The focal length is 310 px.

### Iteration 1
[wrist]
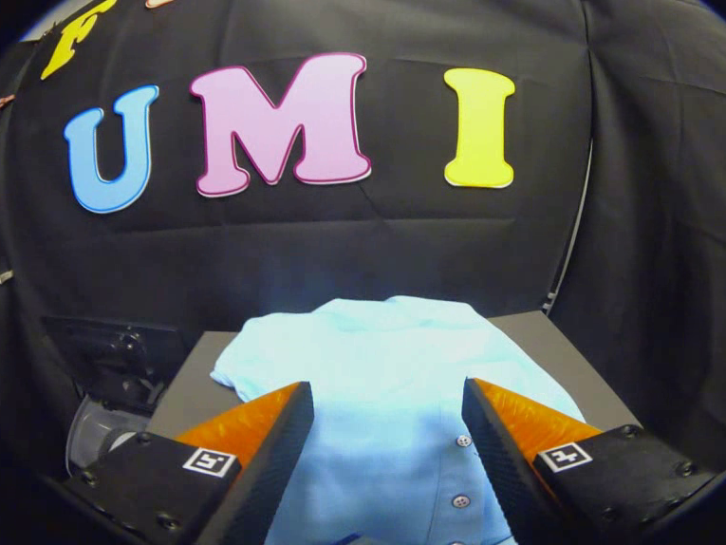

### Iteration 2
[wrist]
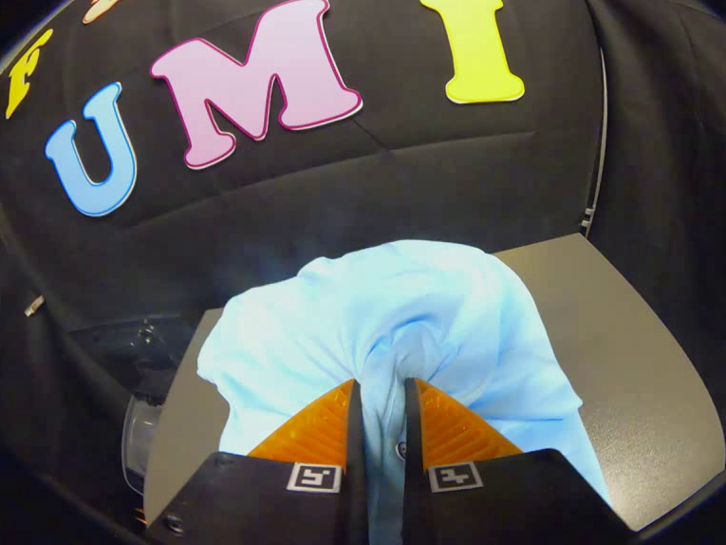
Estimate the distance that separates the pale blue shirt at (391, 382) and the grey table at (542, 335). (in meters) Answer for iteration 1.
Estimated: 0.178 m.
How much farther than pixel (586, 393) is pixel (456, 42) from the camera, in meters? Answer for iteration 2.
I'd say 0.252 m.
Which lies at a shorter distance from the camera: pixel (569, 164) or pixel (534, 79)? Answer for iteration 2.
Pixel (534, 79), by the look of it.
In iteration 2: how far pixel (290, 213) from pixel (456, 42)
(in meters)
0.500 m
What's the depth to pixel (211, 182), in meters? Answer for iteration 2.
About 0.544 m from the camera.
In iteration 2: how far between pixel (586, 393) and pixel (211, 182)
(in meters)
It's about 0.661 m.
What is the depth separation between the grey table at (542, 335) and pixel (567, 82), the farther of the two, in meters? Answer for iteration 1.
Estimated 0.230 m.
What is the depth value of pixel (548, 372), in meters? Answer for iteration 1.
I'd estimate 0.222 m.
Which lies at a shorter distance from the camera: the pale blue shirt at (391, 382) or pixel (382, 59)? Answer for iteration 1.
The pale blue shirt at (391, 382) is in front.
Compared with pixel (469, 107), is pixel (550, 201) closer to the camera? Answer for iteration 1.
Nope.
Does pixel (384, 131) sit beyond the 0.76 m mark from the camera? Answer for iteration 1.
Nope.
